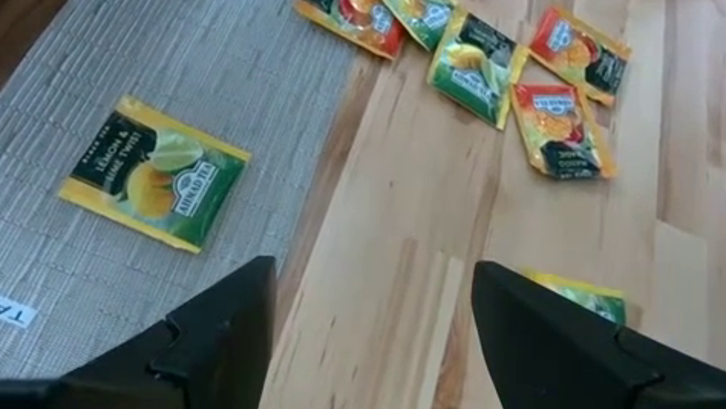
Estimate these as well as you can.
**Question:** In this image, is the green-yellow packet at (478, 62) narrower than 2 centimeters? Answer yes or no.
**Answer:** No.

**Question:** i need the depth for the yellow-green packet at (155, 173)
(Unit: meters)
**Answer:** 0.263 meters.

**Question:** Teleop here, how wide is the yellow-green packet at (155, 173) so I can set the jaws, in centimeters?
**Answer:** 7.6 centimeters.

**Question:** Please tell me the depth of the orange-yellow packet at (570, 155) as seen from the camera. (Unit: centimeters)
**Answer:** 34.2 centimeters.

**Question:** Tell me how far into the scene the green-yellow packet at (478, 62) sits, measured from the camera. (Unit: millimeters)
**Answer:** 349 millimeters.

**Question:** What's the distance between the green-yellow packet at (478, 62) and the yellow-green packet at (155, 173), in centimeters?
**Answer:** 22.9 centimeters.

